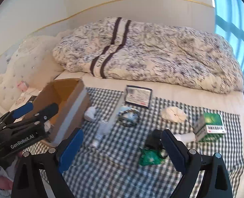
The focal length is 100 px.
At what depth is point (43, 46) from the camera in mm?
940

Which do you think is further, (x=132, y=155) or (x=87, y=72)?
(x=87, y=72)

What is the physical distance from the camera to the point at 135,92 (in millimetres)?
417

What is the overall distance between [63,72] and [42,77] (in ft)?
0.726

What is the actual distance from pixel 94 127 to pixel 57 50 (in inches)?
33.61

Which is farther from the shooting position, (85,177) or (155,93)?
(155,93)

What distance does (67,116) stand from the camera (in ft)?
0.997

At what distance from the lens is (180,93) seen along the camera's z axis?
0.441 meters

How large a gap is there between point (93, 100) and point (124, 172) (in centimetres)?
36.0

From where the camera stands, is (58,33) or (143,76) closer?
(143,76)

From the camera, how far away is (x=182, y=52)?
54.7 centimetres

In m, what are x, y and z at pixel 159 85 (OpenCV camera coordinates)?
(0.191, -0.071, 0.508)

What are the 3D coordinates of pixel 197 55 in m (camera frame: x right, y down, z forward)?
(0.451, -0.263, 0.460)

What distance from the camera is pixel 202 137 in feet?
0.756

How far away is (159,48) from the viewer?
2.078 ft

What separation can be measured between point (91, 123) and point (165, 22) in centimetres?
117.7

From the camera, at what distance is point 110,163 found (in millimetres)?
284
